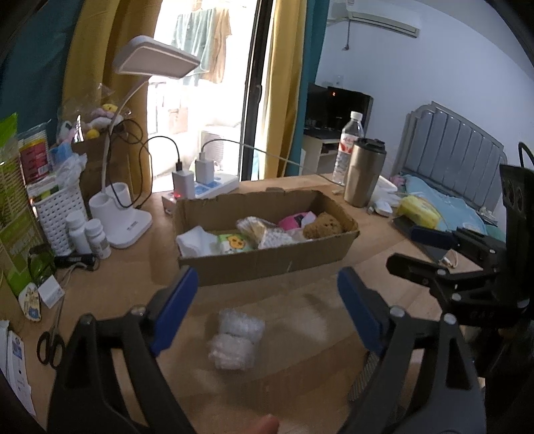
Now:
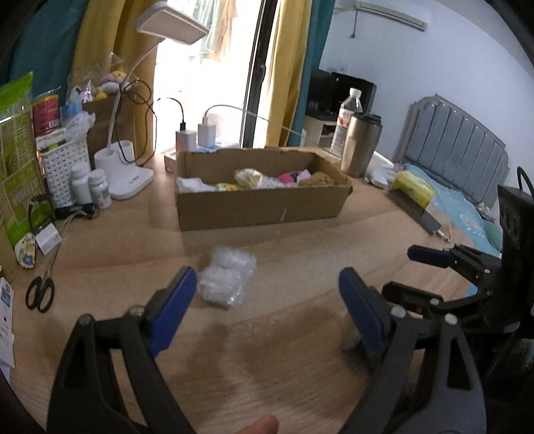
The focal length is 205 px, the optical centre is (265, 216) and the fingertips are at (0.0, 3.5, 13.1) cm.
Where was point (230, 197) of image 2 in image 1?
[234, 259]
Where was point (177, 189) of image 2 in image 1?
[179, 251]
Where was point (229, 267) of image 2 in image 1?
[238, 335]
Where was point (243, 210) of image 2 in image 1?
[248, 267]
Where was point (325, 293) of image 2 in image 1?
[333, 346]
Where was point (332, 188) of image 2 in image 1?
[339, 237]
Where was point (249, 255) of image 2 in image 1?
[257, 321]
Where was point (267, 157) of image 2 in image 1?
[269, 200]
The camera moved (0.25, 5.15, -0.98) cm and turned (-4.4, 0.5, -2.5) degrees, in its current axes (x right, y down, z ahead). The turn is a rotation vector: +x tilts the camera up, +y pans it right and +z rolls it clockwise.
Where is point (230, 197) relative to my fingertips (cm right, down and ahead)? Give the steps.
Same point in image 1: (234, 259)
Lens distortion: small
With the camera's turn undone = (234, 259) rotated by (4.4, -0.5, 2.5) degrees = (231, 241)
Disparity in y = 241 - 197 = 44 px
Pixels from centre = 241 - 216 = 25 px
Depth = (focal length * move down - pixels from centre * move ahead) / disparity = (205 * 5.15 - 25 * (-0.98)) / 44 = (1055.75 - (-24.5)) / 44 = 1080.25 / 44 = 24.6 cm
Right of the camera = (x - centre x) * depth / focal length = (230 - 265) * 24.6 / 205 = -4.2 cm
Down from the camera = (y - centre y) * depth / focal length = (197 - 216) * 24.6 / 205 = -2.3 cm
Offset = (right, down, depth) - fingertips = (-4.2, -2.3, 24.6) - (0.0, 3.5, 13.1) = (-4.2, -5.8, 11.5) cm
Is that point where the fingertips would close? no
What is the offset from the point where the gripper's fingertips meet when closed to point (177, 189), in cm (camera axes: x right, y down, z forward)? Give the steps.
Same point in image 1: (179, 251)
Lens distortion: too large to triangulate
Estimated depth ≈ 22.3 cm
Right of the camera ≈ -10.3 cm
Down from the camera ≈ -3.1 cm
Offset = (right, down, depth) - fingertips = (-10.3, -3.1, 22.3) - (0.0, 3.5, 13.1) = (-10.3, -6.6, 9.2) cm
Is that point where the fingertips would close? no
